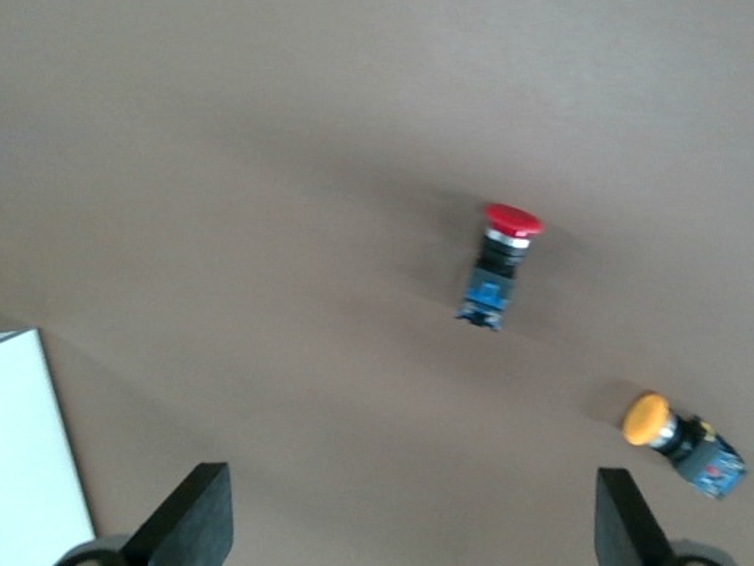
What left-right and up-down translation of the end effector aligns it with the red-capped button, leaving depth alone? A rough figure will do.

right by 2 in, then up by 2 in

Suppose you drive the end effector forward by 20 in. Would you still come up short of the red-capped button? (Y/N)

N

